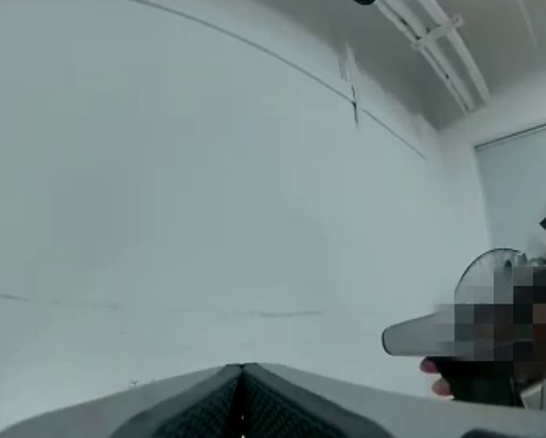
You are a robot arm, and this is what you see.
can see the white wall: yes
